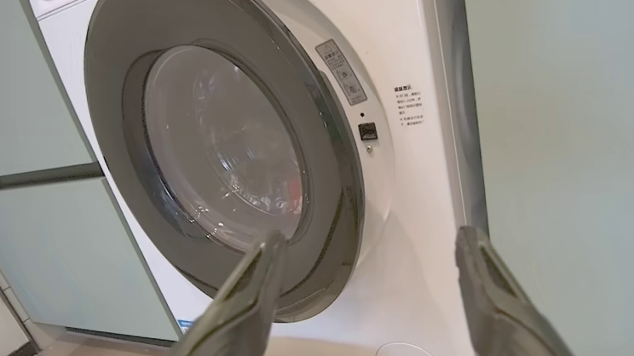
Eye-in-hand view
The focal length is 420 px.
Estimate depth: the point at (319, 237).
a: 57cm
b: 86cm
a
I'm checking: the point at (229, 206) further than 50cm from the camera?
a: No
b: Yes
b
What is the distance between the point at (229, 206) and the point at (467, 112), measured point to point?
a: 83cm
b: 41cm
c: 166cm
b
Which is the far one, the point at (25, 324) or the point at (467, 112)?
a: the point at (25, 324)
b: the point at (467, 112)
a
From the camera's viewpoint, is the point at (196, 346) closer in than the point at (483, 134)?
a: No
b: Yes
b
